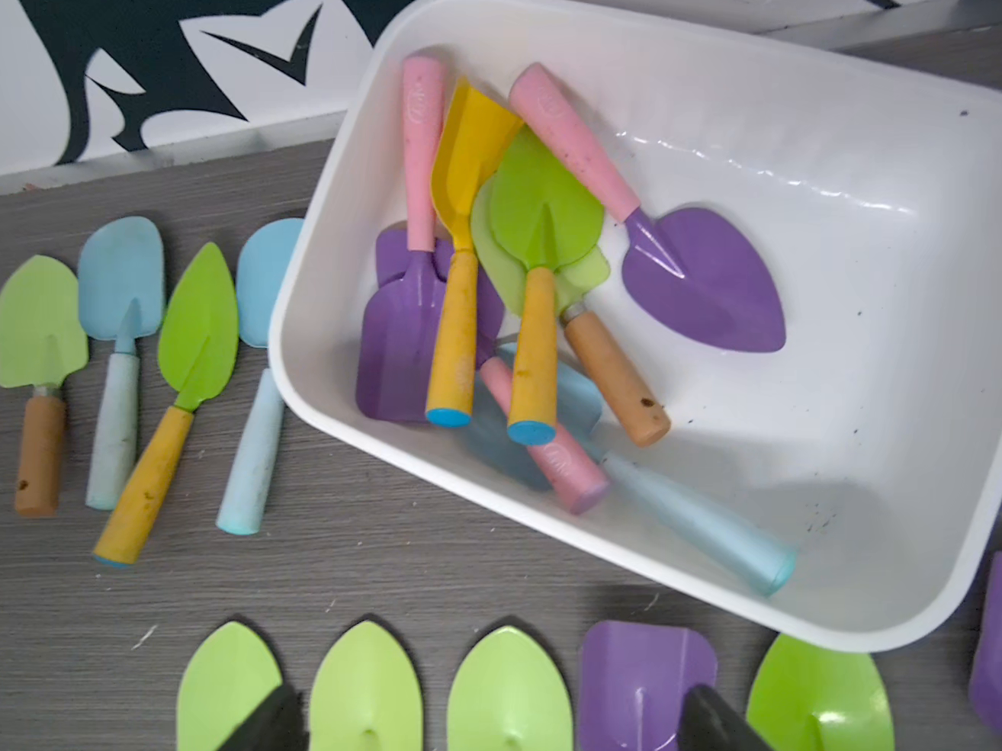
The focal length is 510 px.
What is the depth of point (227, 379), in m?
0.349
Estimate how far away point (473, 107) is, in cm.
31.5
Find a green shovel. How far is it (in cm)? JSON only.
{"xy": [544, 208], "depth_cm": 31.5}
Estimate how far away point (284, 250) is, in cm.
35.3
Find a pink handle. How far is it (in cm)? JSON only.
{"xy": [582, 146], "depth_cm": 29.8}
